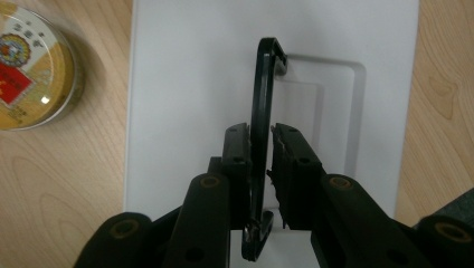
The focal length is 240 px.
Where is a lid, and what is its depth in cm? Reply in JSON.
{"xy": [190, 84], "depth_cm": 14.0}
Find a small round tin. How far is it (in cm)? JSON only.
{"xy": [31, 67], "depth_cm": 13.3}
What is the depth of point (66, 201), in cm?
16.3
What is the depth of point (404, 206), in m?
0.193
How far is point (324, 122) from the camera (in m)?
0.156
